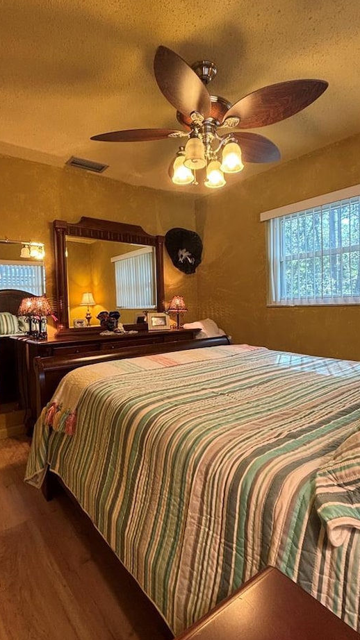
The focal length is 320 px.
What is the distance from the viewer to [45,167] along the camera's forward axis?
2963 millimetres

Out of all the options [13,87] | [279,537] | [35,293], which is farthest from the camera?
[35,293]

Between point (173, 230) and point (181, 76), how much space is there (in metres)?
2.39

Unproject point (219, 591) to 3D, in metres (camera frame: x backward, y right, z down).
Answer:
(-0.83, 0.10, 0.69)

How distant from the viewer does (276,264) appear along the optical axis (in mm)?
3170

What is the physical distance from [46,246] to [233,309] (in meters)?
2.03

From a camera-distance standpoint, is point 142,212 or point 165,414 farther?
point 142,212

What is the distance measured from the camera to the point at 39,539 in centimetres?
163

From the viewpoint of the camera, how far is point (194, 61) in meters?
1.76

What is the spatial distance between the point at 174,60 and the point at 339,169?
197 cm

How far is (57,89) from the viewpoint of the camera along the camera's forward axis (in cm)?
196

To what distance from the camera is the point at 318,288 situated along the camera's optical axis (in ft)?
9.48

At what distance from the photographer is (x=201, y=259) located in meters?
3.95

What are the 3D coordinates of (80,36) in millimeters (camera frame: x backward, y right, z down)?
(-1584, -492, -1405)

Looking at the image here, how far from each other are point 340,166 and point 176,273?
6.47 ft

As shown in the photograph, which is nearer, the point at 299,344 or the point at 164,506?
the point at 164,506

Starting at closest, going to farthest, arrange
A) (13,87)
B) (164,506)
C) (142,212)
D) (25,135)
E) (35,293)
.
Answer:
(164,506) < (13,87) < (25,135) < (35,293) < (142,212)

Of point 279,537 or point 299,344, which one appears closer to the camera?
point 279,537

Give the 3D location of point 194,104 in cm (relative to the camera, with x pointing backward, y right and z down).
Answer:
(-154, 7, -104)

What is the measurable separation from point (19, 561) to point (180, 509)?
103 cm

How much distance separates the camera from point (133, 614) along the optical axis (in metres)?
1.26

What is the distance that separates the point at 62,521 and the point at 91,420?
0.71 meters

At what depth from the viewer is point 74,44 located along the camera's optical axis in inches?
64.0
